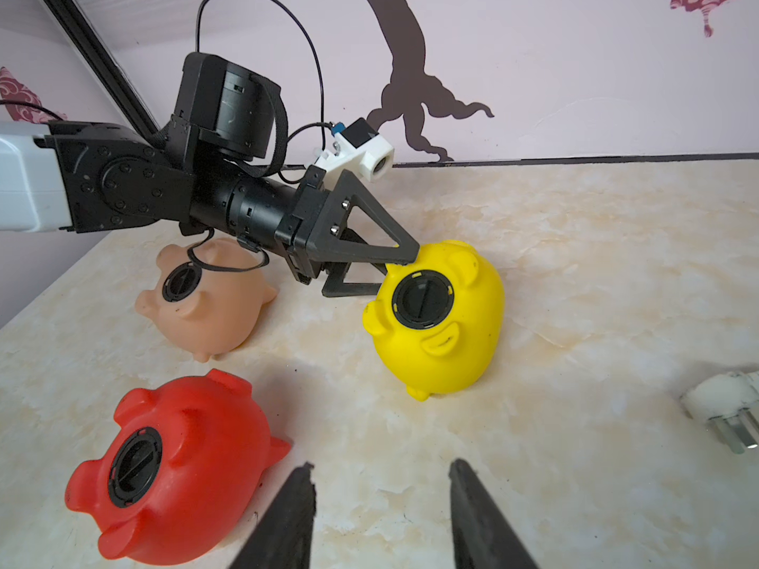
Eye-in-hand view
In the gripper's frame, the red plastic pig at (x=165, y=493)'s up/down displacement from the approach line is 12 centimeters down.
The gripper's remaining advance to be level with the yellow plastic pig at (x=433, y=316) is 16 centimeters.
Seen from the camera, the red plastic pig at (x=165, y=493) lies at a depth of 22 centimeters.
The approach depth from the fingertips to the peach-pink plastic pig at (x=207, y=321) is about 22 centimeters.
To line the gripper up with the red plastic pig at (x=165, y=493), it needs to move 13 centimeters left.
